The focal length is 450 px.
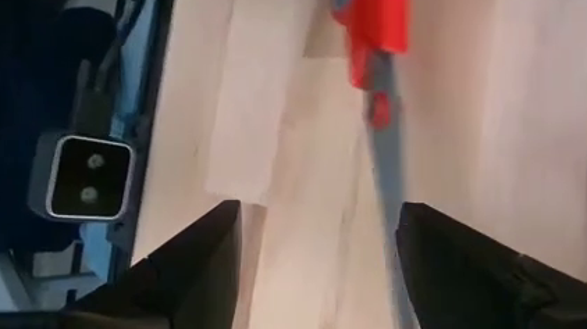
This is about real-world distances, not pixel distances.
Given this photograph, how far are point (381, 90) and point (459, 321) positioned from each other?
11.5 centimetres

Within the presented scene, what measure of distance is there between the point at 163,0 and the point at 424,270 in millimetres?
242

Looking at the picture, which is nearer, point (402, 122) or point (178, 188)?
point (402, 122)

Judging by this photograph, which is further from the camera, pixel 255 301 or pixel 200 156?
pixel 200 156

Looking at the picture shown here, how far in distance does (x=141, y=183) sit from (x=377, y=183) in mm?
149

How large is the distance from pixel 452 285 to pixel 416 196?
0.294ft

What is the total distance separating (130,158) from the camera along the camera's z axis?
0.250 m

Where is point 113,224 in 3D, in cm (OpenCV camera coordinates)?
(-10.8, 3.6, 26.9)

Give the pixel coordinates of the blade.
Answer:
(391, 217)

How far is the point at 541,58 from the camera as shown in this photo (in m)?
0.146

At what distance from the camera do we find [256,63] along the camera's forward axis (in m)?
0.219

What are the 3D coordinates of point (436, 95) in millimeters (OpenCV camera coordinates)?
(52, -26, 166)

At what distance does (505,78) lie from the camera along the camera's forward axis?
15.2 centimetres

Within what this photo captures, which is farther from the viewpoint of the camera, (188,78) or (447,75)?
(188,78)

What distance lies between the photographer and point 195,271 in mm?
69

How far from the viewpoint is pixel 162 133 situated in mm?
259

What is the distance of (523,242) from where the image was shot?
14.5 centimetres

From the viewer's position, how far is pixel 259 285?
8.16 inches
